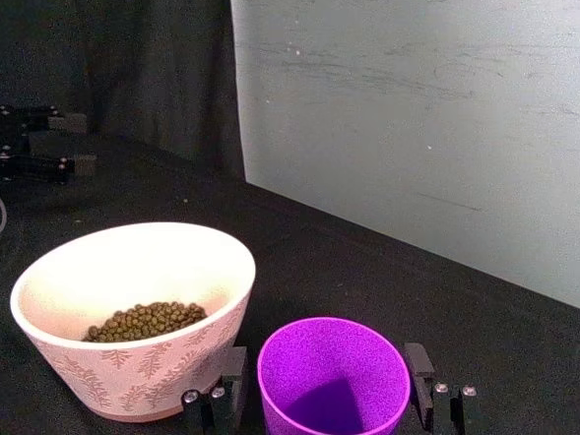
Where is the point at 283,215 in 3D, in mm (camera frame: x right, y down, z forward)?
(-8, -3, 494)

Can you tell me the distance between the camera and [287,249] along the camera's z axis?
16.59 inches

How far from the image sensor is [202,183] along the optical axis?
58.4cm

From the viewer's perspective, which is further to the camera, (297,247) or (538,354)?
(297,247)

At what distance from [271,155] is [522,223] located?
57.3 cm

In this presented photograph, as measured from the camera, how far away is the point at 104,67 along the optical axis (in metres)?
0.80

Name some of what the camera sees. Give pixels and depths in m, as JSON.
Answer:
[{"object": "bowl", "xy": [134, 317], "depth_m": 0.279}, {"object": "cup", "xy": [334, 380], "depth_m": 0.166}]

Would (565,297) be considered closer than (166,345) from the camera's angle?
No

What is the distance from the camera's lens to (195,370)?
20.9 cm

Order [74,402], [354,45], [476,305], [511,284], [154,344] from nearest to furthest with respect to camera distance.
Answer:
[154,344] < [74,402] < [476,305] < [511,284] < [354,45]

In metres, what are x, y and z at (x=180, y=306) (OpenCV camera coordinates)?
(-0.083, 0.068, 0.297)

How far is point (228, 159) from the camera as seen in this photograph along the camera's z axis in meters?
0.92

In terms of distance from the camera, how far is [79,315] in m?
0.26

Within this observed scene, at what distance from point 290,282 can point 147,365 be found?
0.20m

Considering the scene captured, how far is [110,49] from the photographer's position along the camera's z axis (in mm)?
798

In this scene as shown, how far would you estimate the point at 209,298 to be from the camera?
0.29 meters

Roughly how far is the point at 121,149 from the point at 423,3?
1.953 ft

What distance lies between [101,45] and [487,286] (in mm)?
821
